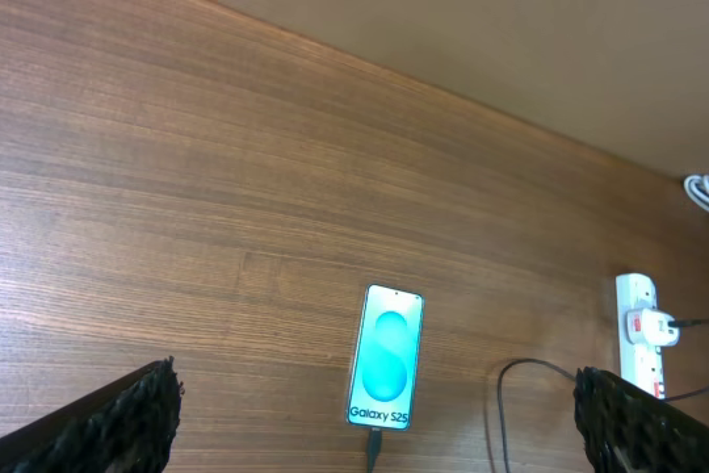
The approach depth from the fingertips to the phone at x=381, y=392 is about 10 in.
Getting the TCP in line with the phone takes 0 in left and 11 in down.
